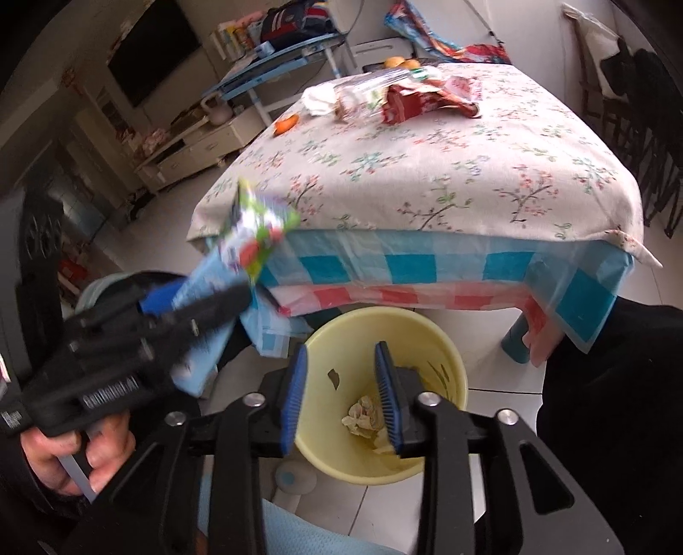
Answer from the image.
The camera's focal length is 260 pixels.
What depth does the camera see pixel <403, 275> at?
0.305 metres
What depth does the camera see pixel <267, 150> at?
0.328 metres
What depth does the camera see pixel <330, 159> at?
0.238 metres
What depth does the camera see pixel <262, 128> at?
1.546 metres
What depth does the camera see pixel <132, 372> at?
0.068 metres
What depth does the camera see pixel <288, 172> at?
0.249 metres
